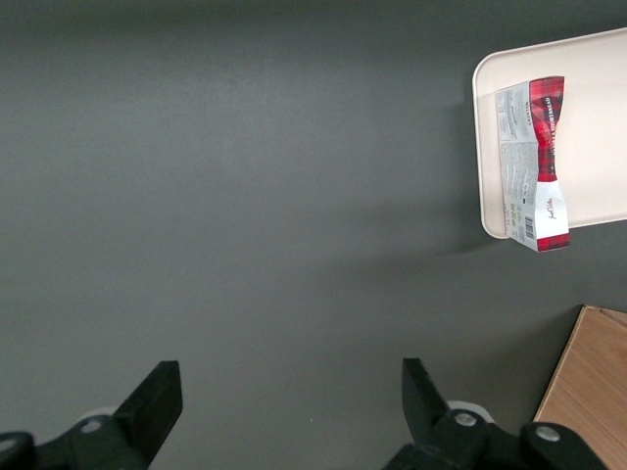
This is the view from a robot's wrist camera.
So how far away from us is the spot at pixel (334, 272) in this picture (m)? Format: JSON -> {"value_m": 0.612}
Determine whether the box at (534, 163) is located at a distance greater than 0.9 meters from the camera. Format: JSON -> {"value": false}
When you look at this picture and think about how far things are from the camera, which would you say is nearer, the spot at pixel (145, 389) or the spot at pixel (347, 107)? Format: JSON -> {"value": "spot at pixel (145, 389)"}
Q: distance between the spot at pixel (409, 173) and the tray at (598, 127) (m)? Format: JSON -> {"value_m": 0.273}
